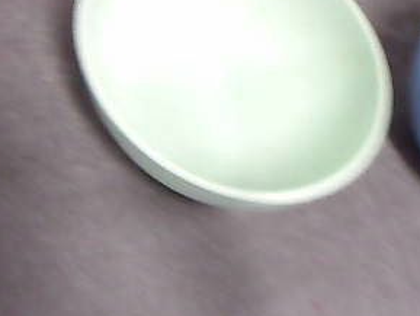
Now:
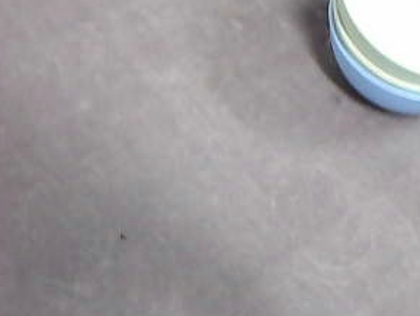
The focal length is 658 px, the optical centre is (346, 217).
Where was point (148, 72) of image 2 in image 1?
out of view
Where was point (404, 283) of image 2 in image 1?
out of view
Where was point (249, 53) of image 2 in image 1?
out of view
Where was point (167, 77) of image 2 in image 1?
out of view
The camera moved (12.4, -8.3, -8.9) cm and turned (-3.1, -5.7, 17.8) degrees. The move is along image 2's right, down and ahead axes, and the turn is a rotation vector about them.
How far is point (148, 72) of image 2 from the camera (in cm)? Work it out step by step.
Same point in image 1: out of view, so can't triangulate
Estimated depth ~ 49.6 cm
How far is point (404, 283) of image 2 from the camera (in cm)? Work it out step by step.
Same point in image 1: out of view, so can't triangulate
Estimated depth ~ 47.1 cm
